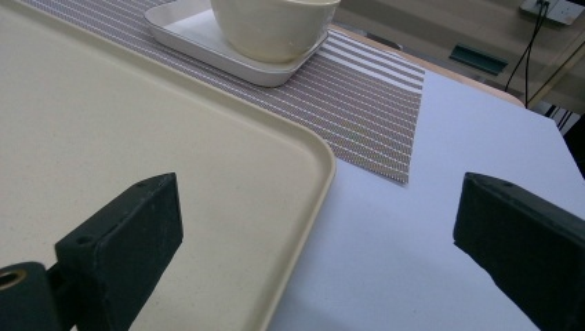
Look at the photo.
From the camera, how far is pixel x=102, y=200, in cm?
Around 14.6 cm.
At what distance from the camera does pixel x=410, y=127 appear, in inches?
I'd estimate 10.4 in.
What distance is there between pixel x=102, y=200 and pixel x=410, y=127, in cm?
Best guess: 23.6 cm.
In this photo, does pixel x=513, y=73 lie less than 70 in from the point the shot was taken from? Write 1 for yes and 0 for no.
1
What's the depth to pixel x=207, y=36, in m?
It's 0.294 m away.
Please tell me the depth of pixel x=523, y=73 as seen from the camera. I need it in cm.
Estimated at 117.5 cm.
